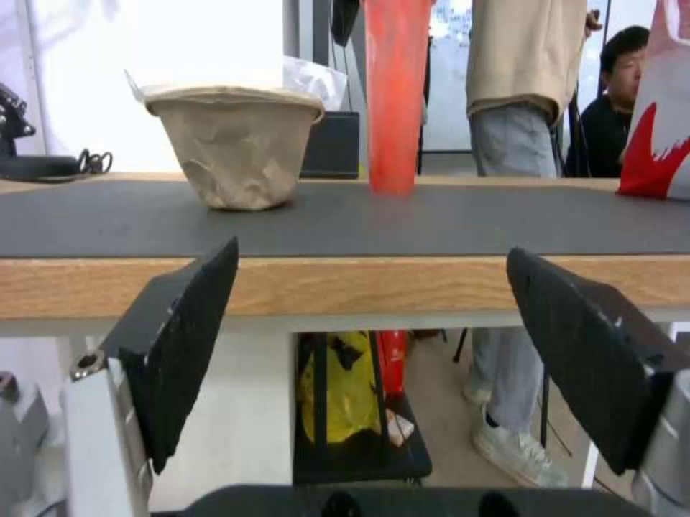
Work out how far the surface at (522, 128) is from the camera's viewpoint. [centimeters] ~110.4 centimeters
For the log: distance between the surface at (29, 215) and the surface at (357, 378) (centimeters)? ~96.5 centimeters
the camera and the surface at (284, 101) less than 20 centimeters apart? no
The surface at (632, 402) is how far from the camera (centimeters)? ~7.4 centimeters
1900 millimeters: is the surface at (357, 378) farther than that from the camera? no
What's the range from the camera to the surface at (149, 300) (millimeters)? ~91 millimeters
